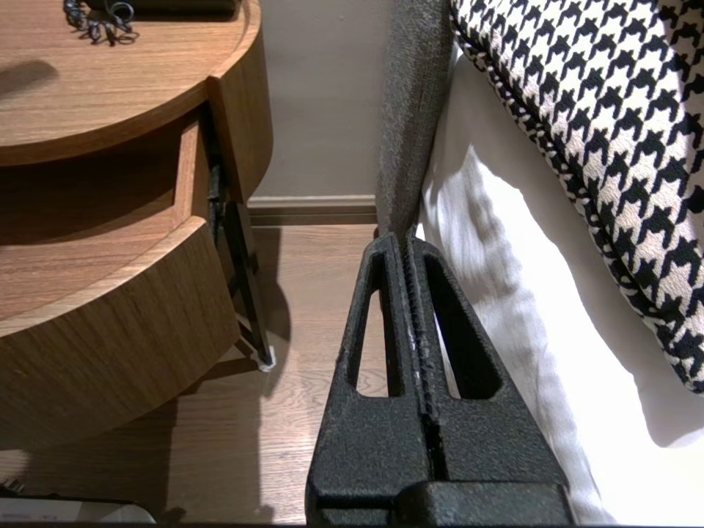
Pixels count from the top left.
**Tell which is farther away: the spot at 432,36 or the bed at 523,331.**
The spot at 432,36

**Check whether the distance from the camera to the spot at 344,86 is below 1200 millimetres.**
Yep

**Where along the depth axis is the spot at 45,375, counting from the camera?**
Approximately 271 millimetres

